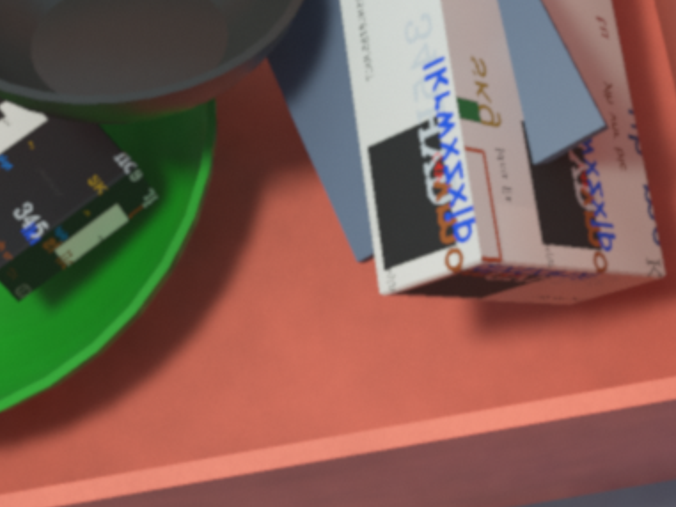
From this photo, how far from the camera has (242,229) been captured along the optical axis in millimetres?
449

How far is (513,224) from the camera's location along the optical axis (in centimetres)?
33.4

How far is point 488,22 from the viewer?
35.1cm

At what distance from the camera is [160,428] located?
0.434m

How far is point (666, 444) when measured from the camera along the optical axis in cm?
30.6

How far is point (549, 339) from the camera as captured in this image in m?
0.415

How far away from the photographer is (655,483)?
1.308ft

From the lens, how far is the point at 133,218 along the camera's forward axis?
1.474 feet

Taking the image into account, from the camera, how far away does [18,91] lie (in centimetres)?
33.5
